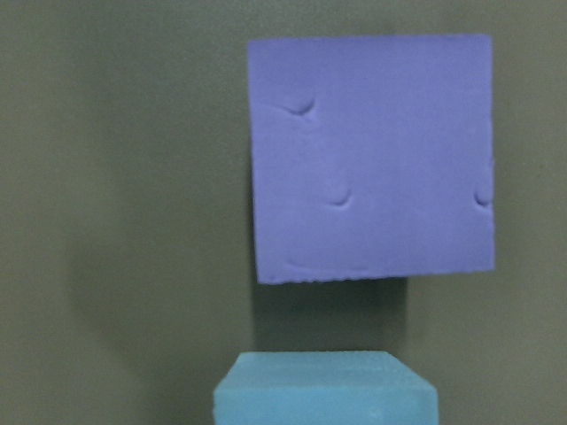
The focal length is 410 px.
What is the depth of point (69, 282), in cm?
16.0
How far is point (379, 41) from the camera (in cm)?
10.0
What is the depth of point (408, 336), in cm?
16.9
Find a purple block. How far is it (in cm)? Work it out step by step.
Location: (373, 161)
Opposite edges: (369, 37), (375, 277)
Size in the image = √((375 − 369)² + (277 − 37)²) = 240 px
Real size ≈ 6.0 cm
Distance = focal length × real size / size in the image = 410 × 6.0 / 240 = 10.2 cm
